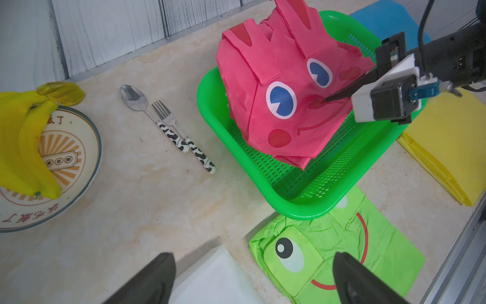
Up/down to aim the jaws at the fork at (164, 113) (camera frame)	Up
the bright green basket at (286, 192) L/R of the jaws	Right
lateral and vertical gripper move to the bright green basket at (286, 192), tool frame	Right: 6.8 centimeters, down: 10.0 centimeters
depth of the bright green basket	30.9 centimeters
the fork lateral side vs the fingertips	Left
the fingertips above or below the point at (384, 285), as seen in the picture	Above
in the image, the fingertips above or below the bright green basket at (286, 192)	Below
